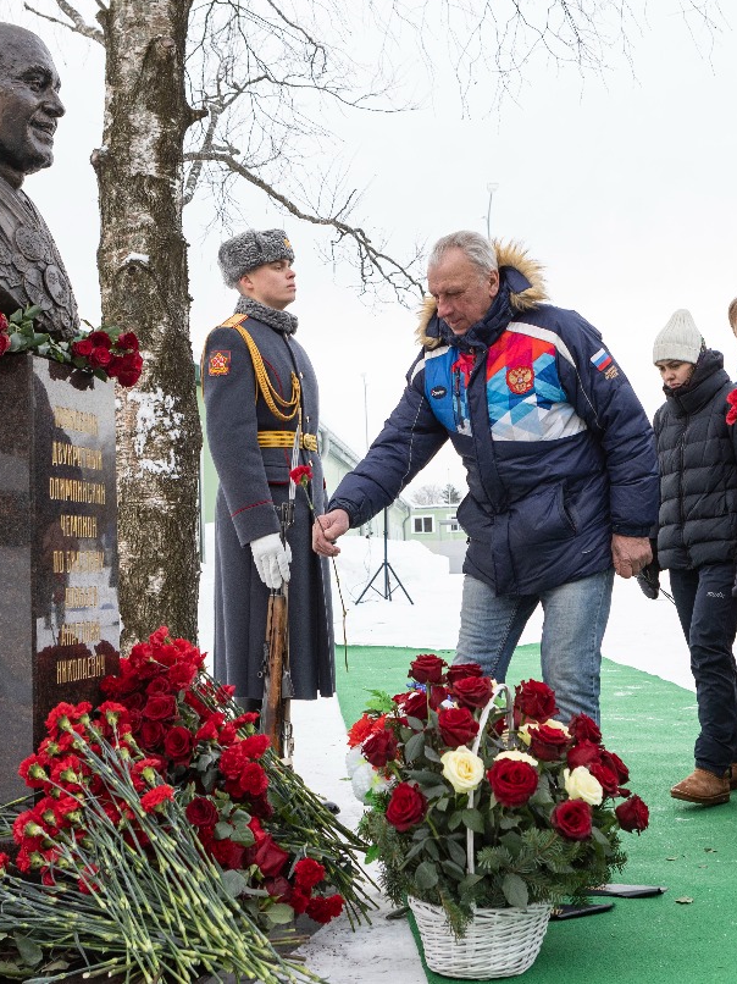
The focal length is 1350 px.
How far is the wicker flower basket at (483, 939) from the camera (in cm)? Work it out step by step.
Edge pixels: (411, 908), (551, 909)
Real size ≈ 36.1 cm
Size in the image = √((551 - 411)² + (909 - 908)²) = 140 px
Depth = focal length · real size / size in the image = 1350 · 36.1 / 140 = 348.1 cm
